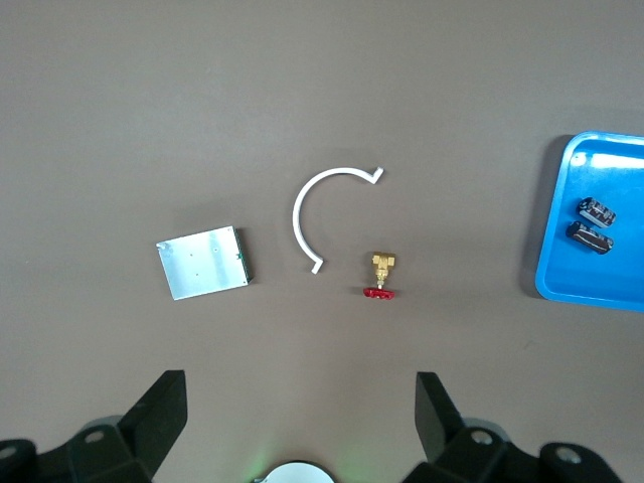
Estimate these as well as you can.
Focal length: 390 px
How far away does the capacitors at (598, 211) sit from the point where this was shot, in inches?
23.3 in

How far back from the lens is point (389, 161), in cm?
62.1 cm

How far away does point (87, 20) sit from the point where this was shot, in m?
0.606 m

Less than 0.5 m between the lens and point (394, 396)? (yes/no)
No

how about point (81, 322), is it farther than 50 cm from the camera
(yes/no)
Yes

